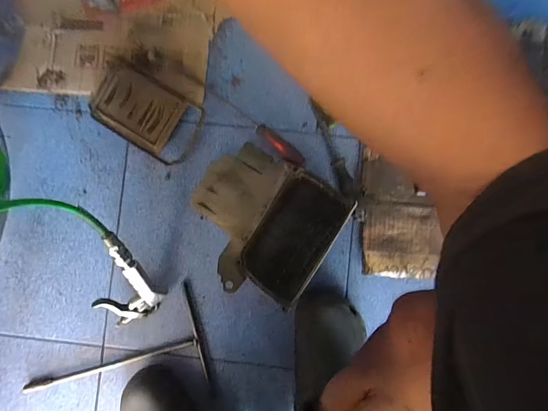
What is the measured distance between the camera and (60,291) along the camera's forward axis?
1.764ft

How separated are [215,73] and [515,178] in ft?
1.657

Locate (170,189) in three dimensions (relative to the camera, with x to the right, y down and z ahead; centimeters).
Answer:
(-17.9, -2.8, 54.3)

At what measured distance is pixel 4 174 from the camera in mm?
286

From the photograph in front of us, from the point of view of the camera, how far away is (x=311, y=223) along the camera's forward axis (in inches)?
19.81

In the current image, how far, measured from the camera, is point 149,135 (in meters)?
0.514

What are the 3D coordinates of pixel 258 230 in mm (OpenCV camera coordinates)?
(-26, 40, 514)

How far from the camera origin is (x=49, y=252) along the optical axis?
1.775 ft

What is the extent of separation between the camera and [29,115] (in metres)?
0.549

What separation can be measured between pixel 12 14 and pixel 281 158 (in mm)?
378

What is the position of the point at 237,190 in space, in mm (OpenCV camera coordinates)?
(-62, -24, 523)

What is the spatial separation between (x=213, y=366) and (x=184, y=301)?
0.386ft

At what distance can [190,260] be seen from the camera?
538 mm

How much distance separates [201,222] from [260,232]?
106 millimetres

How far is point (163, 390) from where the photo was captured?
0.497m

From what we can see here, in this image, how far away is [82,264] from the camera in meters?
0.539

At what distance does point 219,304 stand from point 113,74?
0.423m

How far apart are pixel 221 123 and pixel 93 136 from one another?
226 mm
